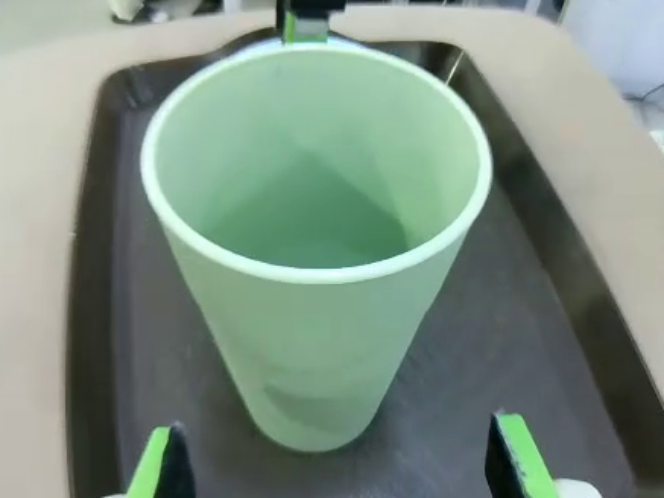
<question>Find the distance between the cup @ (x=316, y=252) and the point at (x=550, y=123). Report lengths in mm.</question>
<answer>Looks like 280 mm.</answer>
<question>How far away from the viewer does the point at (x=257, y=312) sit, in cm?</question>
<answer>Its depth is about 12.7 cm.</answer>
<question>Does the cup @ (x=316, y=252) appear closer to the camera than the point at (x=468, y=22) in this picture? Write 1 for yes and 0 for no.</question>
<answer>1</answer>
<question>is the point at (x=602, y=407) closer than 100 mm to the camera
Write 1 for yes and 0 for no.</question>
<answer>0</answer>
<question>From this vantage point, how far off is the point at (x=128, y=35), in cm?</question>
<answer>About 46.9 cm from the camera.</answer>
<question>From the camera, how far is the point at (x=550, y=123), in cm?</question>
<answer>Roughly 41.8 cm from the viewpoint.</answer>
